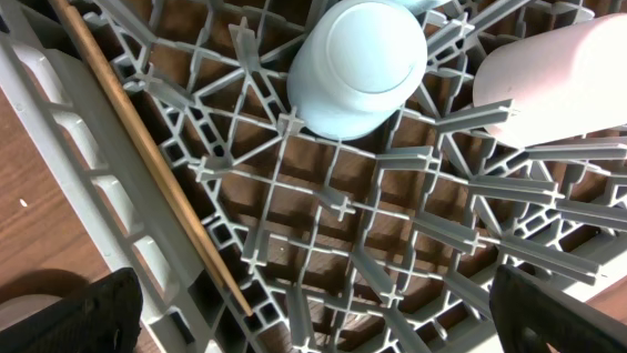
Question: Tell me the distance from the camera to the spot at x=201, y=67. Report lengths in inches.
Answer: around 10.2 inches

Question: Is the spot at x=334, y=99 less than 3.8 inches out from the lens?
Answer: no

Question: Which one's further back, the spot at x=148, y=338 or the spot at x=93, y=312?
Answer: the spot at x=148, y=338

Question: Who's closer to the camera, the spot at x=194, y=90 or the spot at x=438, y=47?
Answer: the spot at x=438, y=47

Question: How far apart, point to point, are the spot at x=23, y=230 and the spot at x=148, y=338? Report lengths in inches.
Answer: around 4.7 inches

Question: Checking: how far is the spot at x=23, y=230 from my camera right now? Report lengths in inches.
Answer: around 10.2 inches

